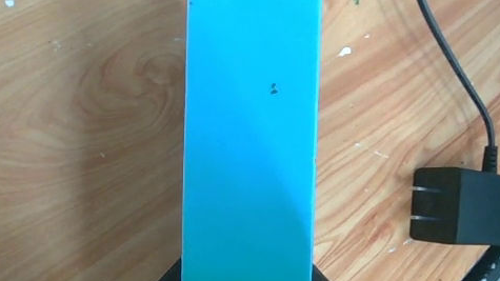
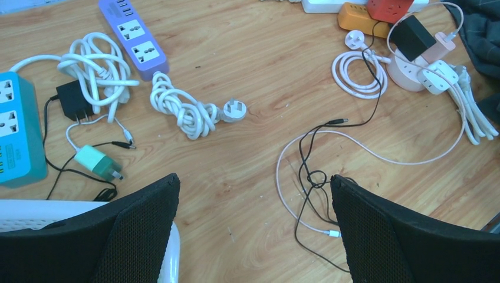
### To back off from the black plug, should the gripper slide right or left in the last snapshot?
right

